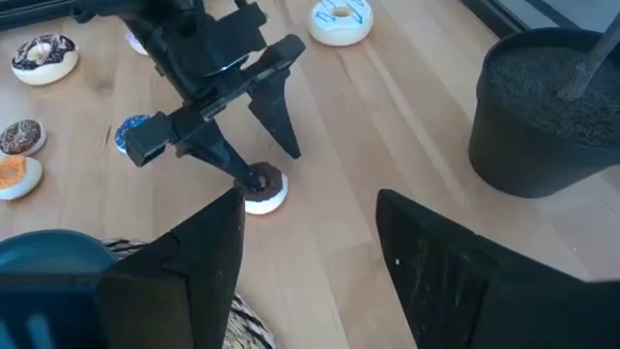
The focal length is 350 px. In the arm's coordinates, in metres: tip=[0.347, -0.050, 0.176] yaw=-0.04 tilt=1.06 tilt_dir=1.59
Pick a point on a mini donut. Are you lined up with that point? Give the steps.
Mini donut: pixel (15, 174)
Spot straight below the gripper: (320, 344)
Offset right in the picture ≈ -0.300 m
Offset up in the picture ≈ 0.155 m
Picture right, in the arm's axes = (cos(yaw), sin(yaw)) = (cos(-0.04), sin(-0.04)) = (0.999, -0.040)
Picture up, in the arm's axes = (-sin(yaw), cos(yaw)) = (0.040, 0.999)
Move = offset right × picture right + offset up × picture up = -0.300 × (0.999, -0.040) + 0.155 × (0.040, 0.999) = (-0.293, 0.167) m
New position = tip + move = (0.347, -0.050) + (-0.293, 0.167) = (0.054, 0.117) m
Length of the move = √((-0.293)² + 0.167²) = 0.337 m
Lined up (within 0.02 m)? 0.337 ≥ 0.02, so no
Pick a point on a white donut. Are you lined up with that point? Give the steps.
White donut: pixel (341, 18)
Spot straight below the gripper: (320, 344)
Offset right in the picture ≈ 0.055 m
Offset up in the picture ≈ 0.359 m
Picture right, in the arm's axes = (cos(yaw), sin(yaw)) = (cos(-0.04), sin(-0.04)) = (0.999, -0.040)
Picture up, in the arm's axes = (-sin(yaw), cos(yaw)) = (0.040, 0.999)
Move = offset right × picture right + offset up × picture up = 0.055 × (0.999, -0.040) + 0.359 × (0.040, 0.999) = (0.069, 0.356) m
New position = tip + move = (0.347, -0.050) + (0.069, 0.356) = (0.416, 0.306) m
Length of the move = √(0.069² + 0.356²) = 0.363 m
Lined up (within 0.02 m)? 0.363 ≥ 0.02, so no
